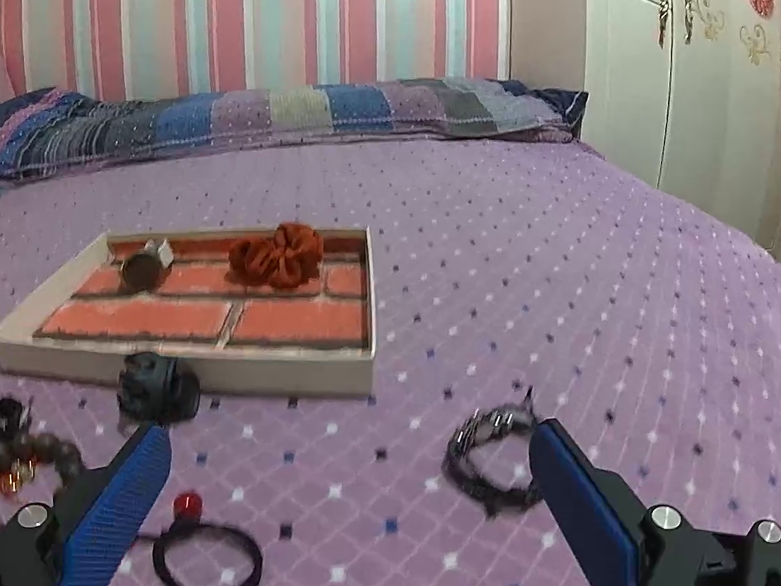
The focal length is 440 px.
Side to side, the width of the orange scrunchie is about 96 mm.
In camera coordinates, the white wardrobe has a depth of 1086 mm.
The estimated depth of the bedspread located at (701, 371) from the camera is 277 mm.
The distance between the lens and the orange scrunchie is 427 mm.
